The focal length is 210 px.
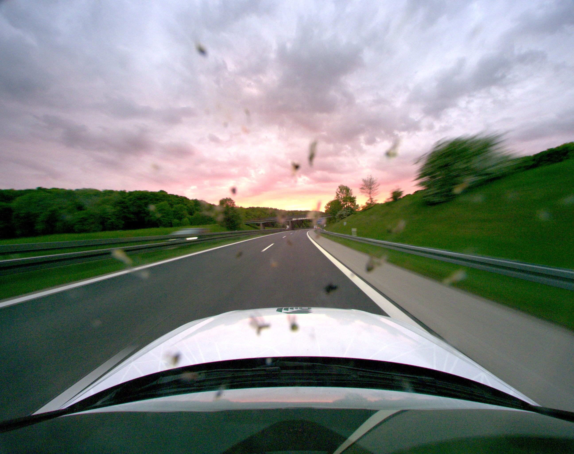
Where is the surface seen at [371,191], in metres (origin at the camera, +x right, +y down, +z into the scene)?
(18.52, -7.82, 49.65)

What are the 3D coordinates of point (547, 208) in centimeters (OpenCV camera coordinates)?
(1037, -68, 869)

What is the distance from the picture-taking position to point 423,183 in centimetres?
1993

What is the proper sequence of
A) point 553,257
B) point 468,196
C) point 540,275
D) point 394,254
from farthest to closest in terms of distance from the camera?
point 468,196
point 394,254
point 553,257
point 540,275

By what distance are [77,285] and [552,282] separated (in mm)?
10325

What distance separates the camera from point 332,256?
11002 millimetres

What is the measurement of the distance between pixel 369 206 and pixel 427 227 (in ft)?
118

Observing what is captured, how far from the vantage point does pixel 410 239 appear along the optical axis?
13.8m

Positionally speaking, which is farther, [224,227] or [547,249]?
[224,227]

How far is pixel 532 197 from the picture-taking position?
1036 centimetres

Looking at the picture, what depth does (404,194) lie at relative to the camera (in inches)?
1398

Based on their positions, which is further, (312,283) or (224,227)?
(224,227)

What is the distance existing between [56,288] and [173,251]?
755 cm

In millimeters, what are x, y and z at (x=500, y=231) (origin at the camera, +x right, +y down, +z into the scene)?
(9192, 231, 9445)

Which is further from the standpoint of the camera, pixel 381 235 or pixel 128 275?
pixel 381 235

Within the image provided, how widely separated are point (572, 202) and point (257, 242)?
1987cm

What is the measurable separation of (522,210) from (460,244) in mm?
3159

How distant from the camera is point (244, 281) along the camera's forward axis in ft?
19.8

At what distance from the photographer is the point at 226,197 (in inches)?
3039

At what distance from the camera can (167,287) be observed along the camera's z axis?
552 centimetres

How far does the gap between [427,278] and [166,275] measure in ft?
25.8

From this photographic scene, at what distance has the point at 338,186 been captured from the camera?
7339 centimetres

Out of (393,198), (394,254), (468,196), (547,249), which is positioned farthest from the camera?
(393,198)
